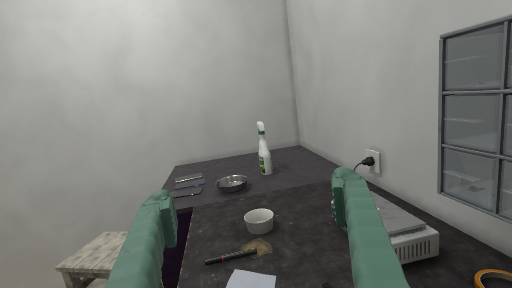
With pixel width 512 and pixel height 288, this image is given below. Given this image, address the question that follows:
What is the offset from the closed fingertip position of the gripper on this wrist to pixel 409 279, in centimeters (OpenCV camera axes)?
(31.7, 22.7, 27.8)

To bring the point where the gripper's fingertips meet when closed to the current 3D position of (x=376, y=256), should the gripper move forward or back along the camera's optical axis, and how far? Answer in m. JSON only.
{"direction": "back", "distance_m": 0.127}

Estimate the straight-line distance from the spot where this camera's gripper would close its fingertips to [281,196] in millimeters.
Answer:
782

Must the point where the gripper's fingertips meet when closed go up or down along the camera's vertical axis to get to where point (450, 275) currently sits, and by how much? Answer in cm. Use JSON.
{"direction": "down", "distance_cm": 21.6}

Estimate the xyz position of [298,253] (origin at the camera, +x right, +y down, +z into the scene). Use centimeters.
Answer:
(10.9, 28.0, 63.2)

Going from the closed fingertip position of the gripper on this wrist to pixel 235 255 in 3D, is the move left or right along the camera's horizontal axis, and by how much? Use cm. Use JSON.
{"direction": "left", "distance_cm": 5.1}

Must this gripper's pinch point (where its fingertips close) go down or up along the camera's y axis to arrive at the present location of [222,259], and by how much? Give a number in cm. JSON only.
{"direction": "down", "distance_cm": 24.5}

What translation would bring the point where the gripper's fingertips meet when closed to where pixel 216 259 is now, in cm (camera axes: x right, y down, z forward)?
(-9.9, 24.5, 40.5)

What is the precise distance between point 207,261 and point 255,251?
12.5cm

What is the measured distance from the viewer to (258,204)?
0.94 meters

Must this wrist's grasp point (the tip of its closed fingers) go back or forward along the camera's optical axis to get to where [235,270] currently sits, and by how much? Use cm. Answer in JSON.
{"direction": "forward", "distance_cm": 37.3}

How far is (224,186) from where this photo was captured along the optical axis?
1152mm

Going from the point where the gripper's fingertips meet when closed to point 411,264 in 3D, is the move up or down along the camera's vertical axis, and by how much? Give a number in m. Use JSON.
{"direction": "down", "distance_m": 0.215}

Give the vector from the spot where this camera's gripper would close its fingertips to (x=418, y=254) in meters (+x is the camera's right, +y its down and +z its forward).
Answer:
(0.357, 0.190, 0.311)

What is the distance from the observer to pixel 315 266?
57.9cm

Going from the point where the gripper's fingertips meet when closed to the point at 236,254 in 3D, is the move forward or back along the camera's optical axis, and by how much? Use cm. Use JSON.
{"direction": "forward", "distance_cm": 41.3}

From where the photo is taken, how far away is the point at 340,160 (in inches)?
48.87

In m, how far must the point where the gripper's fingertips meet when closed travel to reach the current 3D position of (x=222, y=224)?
0.65
